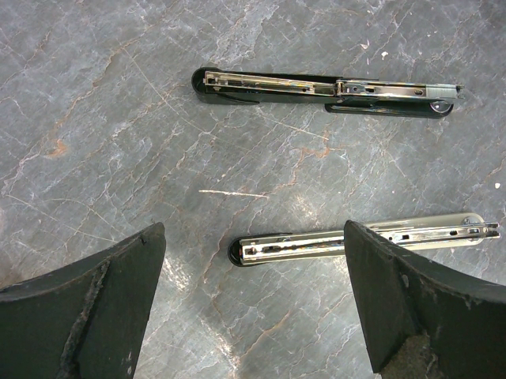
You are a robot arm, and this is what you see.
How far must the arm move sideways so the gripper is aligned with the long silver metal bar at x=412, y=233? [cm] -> Right: 15.8 cm
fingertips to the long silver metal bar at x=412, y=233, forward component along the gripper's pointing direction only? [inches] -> 3.4 in
